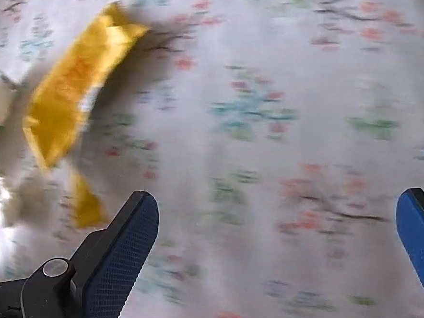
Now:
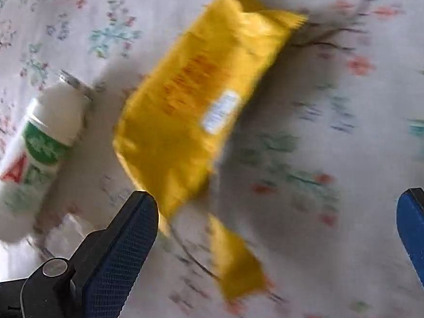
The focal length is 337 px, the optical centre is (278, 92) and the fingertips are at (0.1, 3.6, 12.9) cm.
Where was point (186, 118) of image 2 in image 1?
[69, 103]
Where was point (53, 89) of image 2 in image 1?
out of view
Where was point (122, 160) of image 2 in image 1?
[27, 133]
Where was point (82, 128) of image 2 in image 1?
[10, 112]
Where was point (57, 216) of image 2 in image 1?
out of view
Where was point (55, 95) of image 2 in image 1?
out of view
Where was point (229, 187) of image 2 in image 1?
[92, 151]
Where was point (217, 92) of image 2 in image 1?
[89, 84]
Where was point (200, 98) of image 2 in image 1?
[79, 88]
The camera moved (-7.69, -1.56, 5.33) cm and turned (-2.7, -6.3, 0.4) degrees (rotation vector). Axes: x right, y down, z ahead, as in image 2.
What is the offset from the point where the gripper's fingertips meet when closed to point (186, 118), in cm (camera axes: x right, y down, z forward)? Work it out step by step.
Match in image 1: (69, 103)
Lens distortion: too large to triangulate
Depth by eye ≈ 16.6 cm
Right of the camera = (x − centre x) × depth ÷ focal length = (186 − 278) × 16.6 ÷ 337 = -4.5 cm
Down from the camera = (y − centre y) × depth ÷ focal length = (118 − 92) × 16.6 ÷ 337 = 1.3 cm
From the fingertips = (right, down, depth) − fingertips = (-4.5, 1.3, 16.6) − (0.1, 3.6, 12.9) = (-4.6, -2.3, 3.7) cm
Between the fingers? no
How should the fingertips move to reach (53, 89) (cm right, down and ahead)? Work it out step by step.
Match in image 1: out of view, so can't triangulate
Depth by eye ≈ 17.6 cm
Right of the camera ≈ -14.0 cm
Down from the camera ≈ -0.1 cm
From the fingertips = (right, down, depth) − fingertips = (-14.0, -0.1, 17.6) − (0.1, 3.6, 12.9) = (-14.1, -3.7, 4.7) cm
Between the fingers? no
